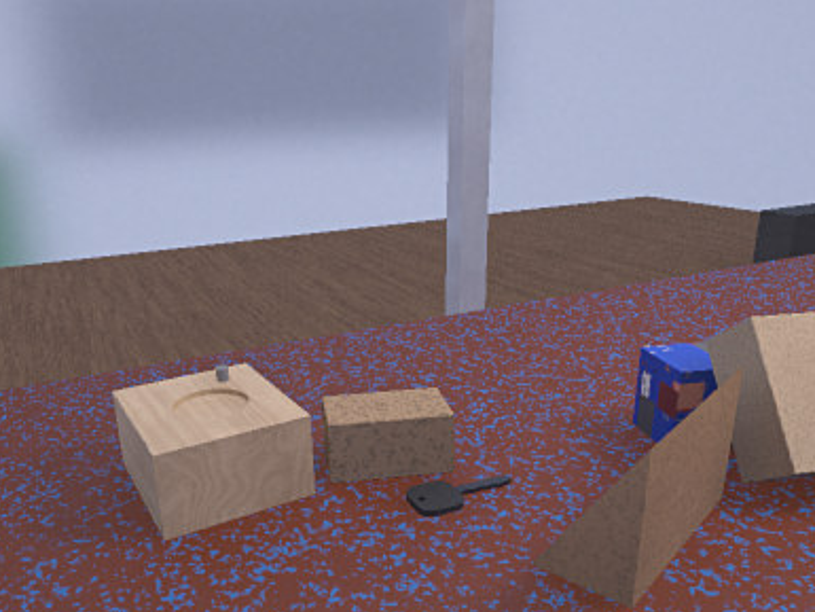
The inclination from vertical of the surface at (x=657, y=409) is 0°.
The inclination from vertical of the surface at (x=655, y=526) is 0°.
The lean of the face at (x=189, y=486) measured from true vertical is 0°.
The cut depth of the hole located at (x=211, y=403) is 3 mm.
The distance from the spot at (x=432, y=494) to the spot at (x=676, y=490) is 119 mm.
